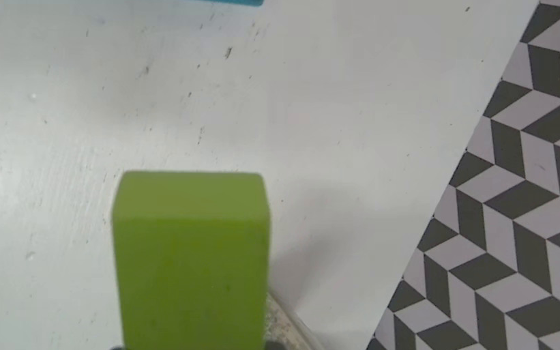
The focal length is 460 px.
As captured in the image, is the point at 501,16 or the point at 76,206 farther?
the point at 501,16

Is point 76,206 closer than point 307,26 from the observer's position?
Yes

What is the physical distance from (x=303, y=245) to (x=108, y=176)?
118 mm

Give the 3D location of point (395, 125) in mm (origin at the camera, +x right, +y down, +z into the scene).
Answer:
(54, -25, 254)

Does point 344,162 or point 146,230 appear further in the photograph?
point 344,162

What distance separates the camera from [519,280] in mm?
345

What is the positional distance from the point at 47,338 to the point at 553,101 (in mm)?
314

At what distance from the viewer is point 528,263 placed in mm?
342

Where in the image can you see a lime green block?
[192, 290]

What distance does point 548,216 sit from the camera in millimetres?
336

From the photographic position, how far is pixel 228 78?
17.5 cm

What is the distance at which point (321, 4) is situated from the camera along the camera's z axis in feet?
0.616

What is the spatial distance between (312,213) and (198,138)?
83mm

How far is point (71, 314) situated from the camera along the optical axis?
176 mm

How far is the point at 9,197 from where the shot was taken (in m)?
0.140

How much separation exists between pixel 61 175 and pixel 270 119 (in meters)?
0.089

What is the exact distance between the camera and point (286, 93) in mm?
197

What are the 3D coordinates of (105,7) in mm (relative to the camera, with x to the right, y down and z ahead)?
(-54, -49, 132)
